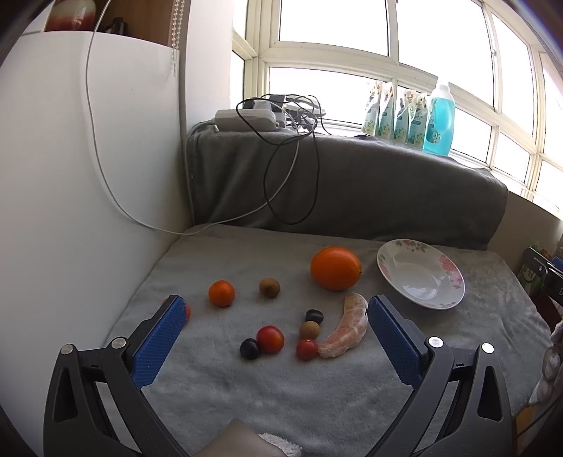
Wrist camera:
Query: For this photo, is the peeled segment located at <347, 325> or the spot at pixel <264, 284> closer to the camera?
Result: The peeled segment located at <347, 325>.
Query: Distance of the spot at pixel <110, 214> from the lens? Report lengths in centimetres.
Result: Approximately 22.8 cm.
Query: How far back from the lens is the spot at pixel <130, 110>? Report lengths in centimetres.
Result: Approximately 22.2 cm.
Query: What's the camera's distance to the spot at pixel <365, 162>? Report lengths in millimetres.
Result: Approximately 373 mm.
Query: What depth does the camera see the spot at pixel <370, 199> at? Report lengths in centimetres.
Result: Approximately 41.1 cm.
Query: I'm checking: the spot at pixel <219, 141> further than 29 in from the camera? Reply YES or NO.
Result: NO.
